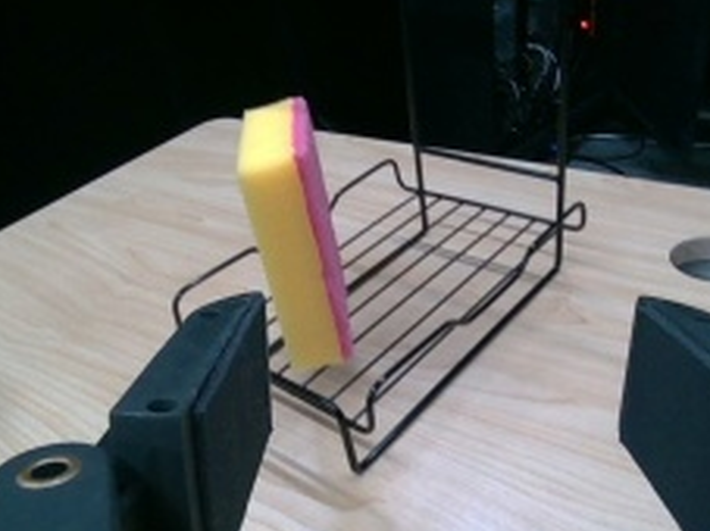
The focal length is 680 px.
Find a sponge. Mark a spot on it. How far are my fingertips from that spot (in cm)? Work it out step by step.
Where the fingertips would meet: at (446, 361), depth ≈ 11.2 cm
Sponge: at (279, 179), depth ≈ 26.8 cm
Ahead = object depth - fingertip depth = 26.8 - 11.2 = 15.6 cm
Right of the fingertips ≈ -5.3 cm
Down from the fingertips ≈ -6.2 cm
Total distance = sqrt(ahead^2 + right^2 + down^2) = sqrt(15.6^2 + (-5.3)^2 + (-6.2)^2) = 17.6 cm
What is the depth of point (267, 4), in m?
1.299
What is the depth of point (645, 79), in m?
1.675
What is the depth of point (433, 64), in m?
1.518
